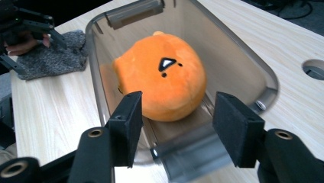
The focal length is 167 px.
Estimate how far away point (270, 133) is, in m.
0.068
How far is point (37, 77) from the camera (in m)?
0.380
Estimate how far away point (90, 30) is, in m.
0.235
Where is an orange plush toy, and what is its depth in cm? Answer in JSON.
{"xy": [162, 86], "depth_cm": 19.9}
